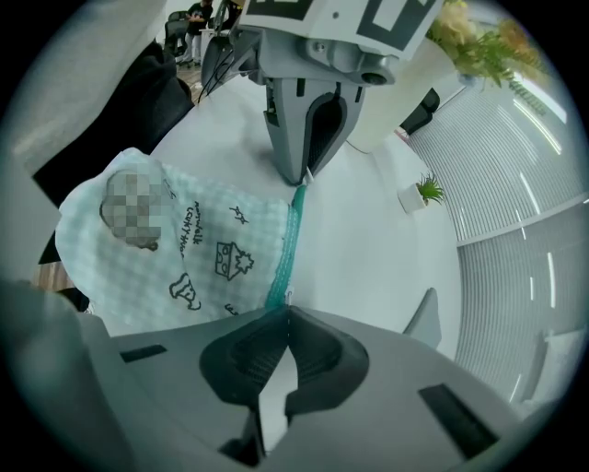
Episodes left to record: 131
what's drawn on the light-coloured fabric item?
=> It has dark line doodles and some lettering over a pale check.
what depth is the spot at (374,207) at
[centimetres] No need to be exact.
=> Roughly 20cm
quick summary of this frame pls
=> Two grey grippers are at the teal edge of a pale checked fabric item on a white table, with plants and window blinds nearby.
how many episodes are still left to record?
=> 131 episodes
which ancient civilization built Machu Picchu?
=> The Inca
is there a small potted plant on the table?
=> Yes, a small green one.
